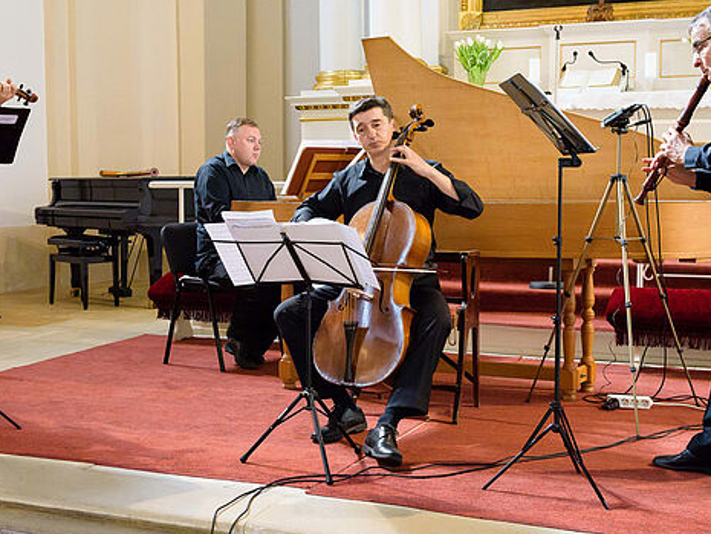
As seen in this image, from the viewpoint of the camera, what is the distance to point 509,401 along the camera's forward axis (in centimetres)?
439

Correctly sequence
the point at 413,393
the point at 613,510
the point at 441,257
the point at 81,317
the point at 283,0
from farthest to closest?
the point at 283,0
the point at 81,317
the point at 441,257
the point at 413,393
the point at 613,510

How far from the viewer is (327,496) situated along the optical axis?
9.84ft

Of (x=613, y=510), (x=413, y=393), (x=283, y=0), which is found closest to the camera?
(x=613, y=510)

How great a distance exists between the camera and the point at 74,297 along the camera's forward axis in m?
8.00

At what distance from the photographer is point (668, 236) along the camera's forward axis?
439cm

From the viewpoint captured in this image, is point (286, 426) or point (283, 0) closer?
point (286, 426)

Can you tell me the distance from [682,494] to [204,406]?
6.69 ft

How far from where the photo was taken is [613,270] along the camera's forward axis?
5986 mm

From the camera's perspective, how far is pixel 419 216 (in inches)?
143

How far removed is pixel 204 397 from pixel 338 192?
3.81 feet

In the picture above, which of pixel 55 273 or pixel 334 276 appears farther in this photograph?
pixel 55 273

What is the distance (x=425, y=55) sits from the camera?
8.03m

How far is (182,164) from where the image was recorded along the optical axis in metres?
9.25

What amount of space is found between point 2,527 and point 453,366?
1.87 meters

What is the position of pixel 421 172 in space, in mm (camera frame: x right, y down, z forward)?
(238, -346, 3647)

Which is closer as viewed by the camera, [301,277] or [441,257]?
[301,277]

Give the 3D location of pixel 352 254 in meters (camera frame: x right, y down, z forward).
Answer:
(-0.01, -0.04, 3.09)

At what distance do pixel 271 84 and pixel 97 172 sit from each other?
1.80 m

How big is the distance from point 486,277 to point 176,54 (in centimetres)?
441

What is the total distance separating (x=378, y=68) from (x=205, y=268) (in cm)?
138

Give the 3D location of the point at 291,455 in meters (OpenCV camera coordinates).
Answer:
(-0.23, 0.66, 3.50)

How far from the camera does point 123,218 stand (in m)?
7.32
